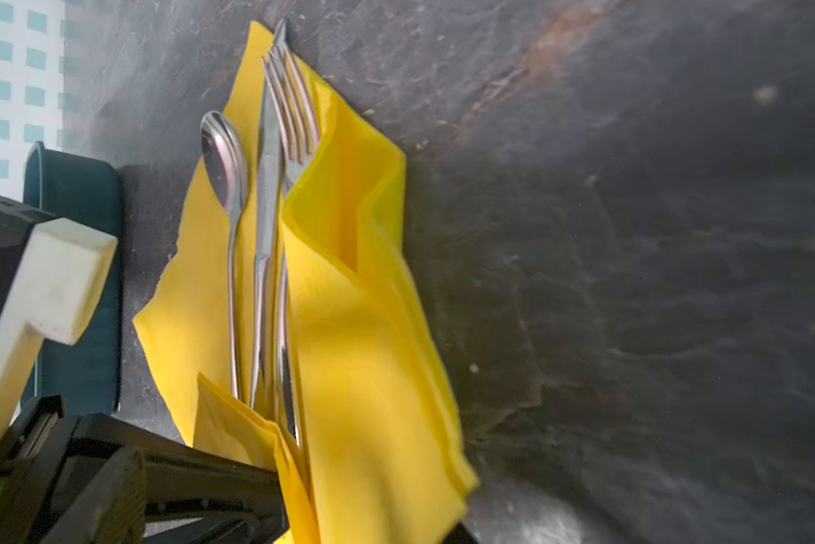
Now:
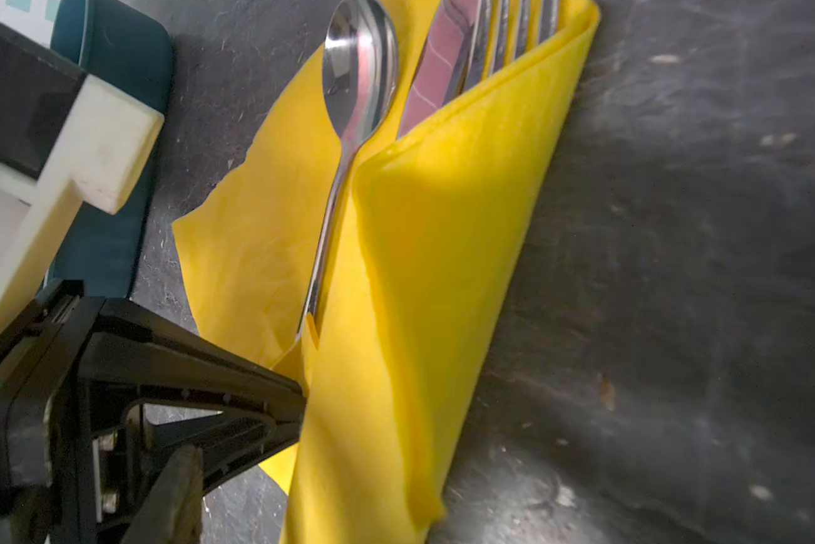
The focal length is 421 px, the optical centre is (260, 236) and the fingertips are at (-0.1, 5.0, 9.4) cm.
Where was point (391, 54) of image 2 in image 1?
[238, 149]
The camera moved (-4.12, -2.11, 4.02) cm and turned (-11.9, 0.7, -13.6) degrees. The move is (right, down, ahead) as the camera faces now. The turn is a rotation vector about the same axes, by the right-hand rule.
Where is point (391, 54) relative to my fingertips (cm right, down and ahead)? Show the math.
Match in image 1: (238, 149)
Lens distortion: small
With the camera's turn undone = (238, 149) rotated by (11.9, -0.7, 13.6) degrees = (265, 49)
Parallax in x = 265 - 391 = -126 px
Pixels from centre = 265 - 260 = 5 px
Depth = (focal length * move right - pixels from centre * move ahead) / parallax = (421 * (-4.12) - 5 * 4.02) / (-126) = (-1734.52 - 20.1) / (-126) = -1754.62 / (-126) = 13.9 cm
Right of the camera ≈ 4.3 cm
Down from the camera ≈ -5.6 cm
Offset = (right, down, depth) - fingertips = (4.3, -5.6, 13.9) - (-0.1, 5.0, 9.4) = (4.4, -10.6, 4.5) cm
Between the fingers? no
